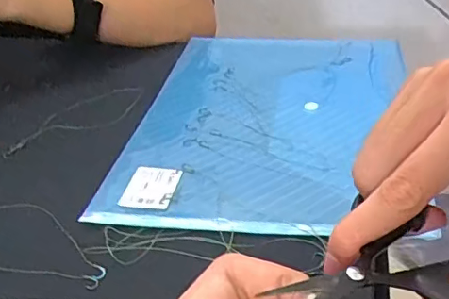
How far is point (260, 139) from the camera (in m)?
0.475
